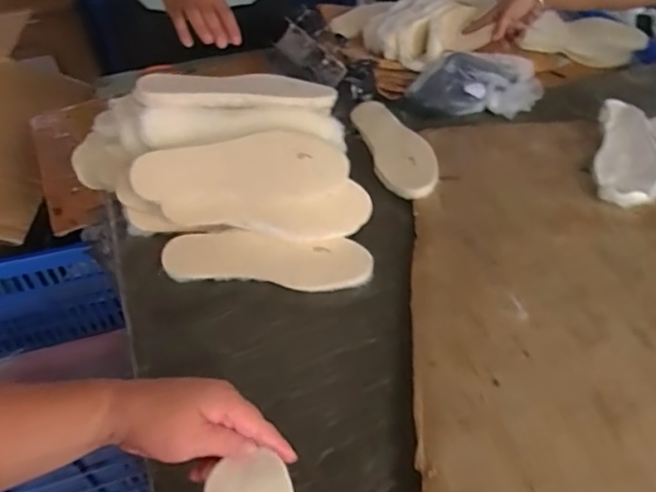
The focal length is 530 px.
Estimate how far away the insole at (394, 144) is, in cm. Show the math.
Endpoints: (352, 110), (433, 191)
Actual span ≈ 20.1 cm
Apparent span = √((433 − 352)² + (191 − 110)²) = 115 px
Distance = focal length × actual span / apparent span = 530 × 20.1 / 115 = 92.6 cm
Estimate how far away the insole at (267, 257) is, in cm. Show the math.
Endpoints: (162, 252), (373, 269)
Actual span ≈ 29.3 cm
Apparent span = √((373 − 162)² + (269 − 252)²) = 212 px
Distance = focal length × actual span / apparent span = 530 × 29.3 / 212 = 73.2 cm
